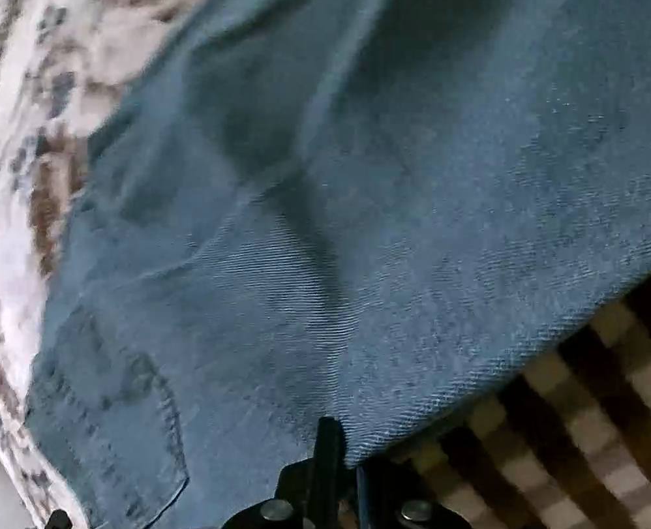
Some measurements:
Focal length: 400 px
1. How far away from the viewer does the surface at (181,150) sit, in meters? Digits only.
0.158
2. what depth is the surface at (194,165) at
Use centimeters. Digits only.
15.5
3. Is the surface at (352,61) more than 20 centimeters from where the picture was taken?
No.
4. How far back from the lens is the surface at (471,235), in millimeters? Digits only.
104
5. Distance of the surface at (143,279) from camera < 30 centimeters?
Yes.
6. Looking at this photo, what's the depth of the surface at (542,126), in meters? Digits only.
0.092
